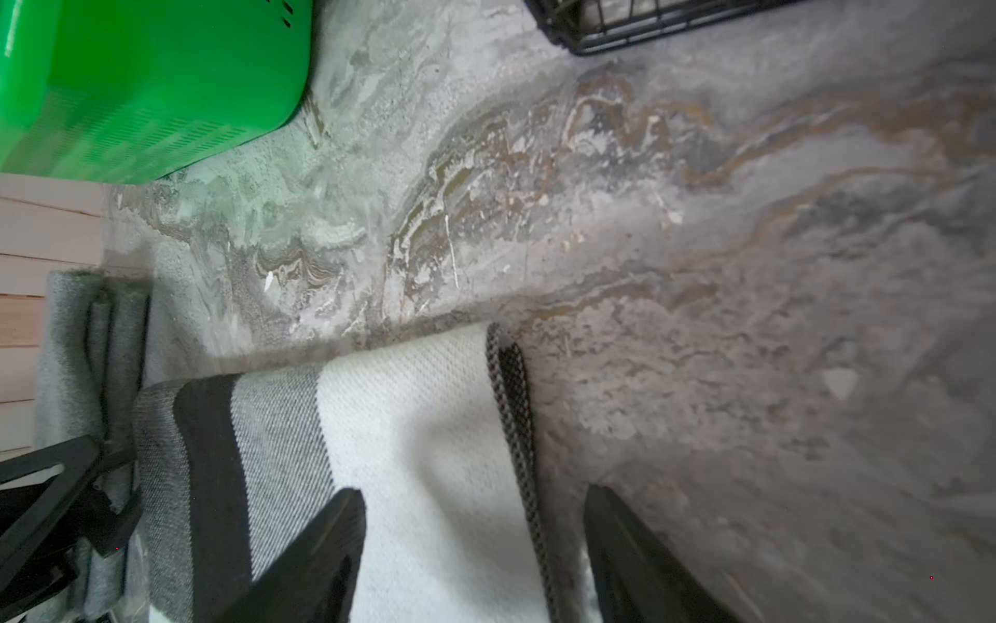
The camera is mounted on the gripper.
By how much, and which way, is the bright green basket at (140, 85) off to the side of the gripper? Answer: Something like 14.1 centimeters left.
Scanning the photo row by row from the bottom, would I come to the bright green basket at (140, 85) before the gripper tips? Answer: No.
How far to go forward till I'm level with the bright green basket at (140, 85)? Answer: Estimated 10.1 centimeters.
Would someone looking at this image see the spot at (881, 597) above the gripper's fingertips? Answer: No.
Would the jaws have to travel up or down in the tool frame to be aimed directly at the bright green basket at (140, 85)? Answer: You'd move up.
